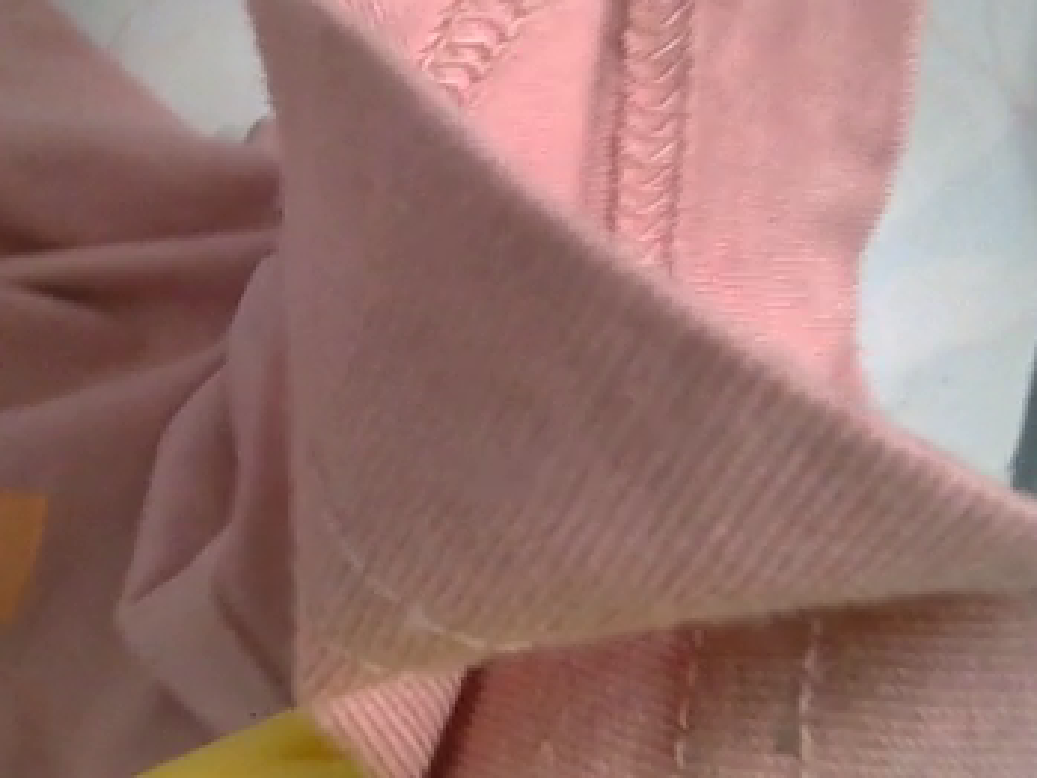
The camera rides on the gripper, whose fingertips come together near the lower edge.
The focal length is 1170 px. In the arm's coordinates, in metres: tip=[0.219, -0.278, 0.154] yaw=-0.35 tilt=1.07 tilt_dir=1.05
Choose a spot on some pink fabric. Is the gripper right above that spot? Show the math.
Pink fabric: at (479, 449)
Where the gripper would land: (431, 741)
Error right in the picture ≈ -0.012 m (measured in the arm's xy plane; from this camera angle, the point appears right of the landing spot)
Error up in the picture ≈ 0.003 m
Picture right, in the arm's axes = (cos(yaw), sin(yaw)) = (cos(-0.35), sin(-0.35)) = (0.939, -0.343)
Picture up, in the arm's axes = (-sin(yaw), cos(yaw)) = (0.343, 0.939)
Move = error right · picture right + error up · picture up = -0.012 · (0.939, -0.343) + 0.003 · (0.343, 0.939) = (-0.010, 0.007) m
New position = tip + move = (0.219, -0.278) + (-0.010, 0.007) = (0.209, -0.271) m
Distance to move = √((-0.010)² + 0.007²) = 0.012 m
Lined up (within 0.02 m)? 0.012 < 0.02, so yes
